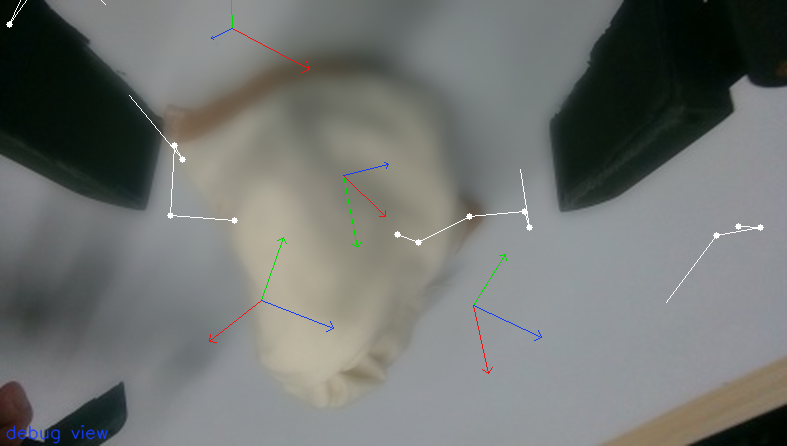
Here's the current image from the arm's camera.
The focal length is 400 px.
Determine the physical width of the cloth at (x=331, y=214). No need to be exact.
0.09 meters
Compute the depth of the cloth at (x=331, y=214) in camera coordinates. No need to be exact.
0.15 meters
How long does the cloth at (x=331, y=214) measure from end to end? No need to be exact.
0.13 meters
